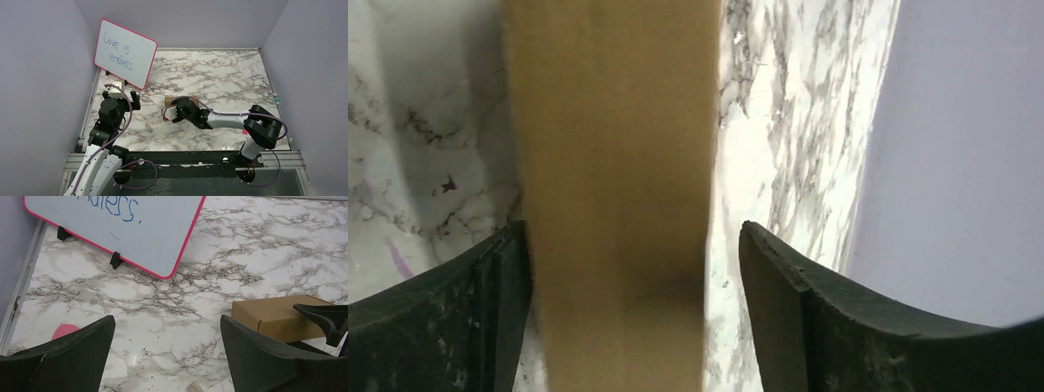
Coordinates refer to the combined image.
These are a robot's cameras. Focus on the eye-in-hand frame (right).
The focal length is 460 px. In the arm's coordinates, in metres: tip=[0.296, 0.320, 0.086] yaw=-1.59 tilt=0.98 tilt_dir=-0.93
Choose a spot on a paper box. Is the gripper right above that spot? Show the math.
Paper box: at (609, 180)
Where the gripper would land: (637, 230)
Error right in the picture ≈ -0.018 m
Error up in the picture ≈ 0.025 m
Picture right, in the arm's axes = (cos(yaw), sin(yaw)) = (cos(-1.59), sin(-1.59)) = (-0.019, -1.000)
Picture up, in the arm's axes = (-sin(yaw), cos(yaw)) = (1.000, -0.019)
Move = error right · picture right + error up · picture up = -0.018 · (-0.019, -1.000) + 0.025 · (1.000, -0.019) = (0.025, 0.018) m
Goal = tip + move = (0.296, 0.320) + (0.025, 0.018) = (0.321, 0.338) m
Length of the move = √(0.025² + 0.018²) = 0.031 m
Lined up (within 0.02 m)? 0.031 ≥ 0.02, so no
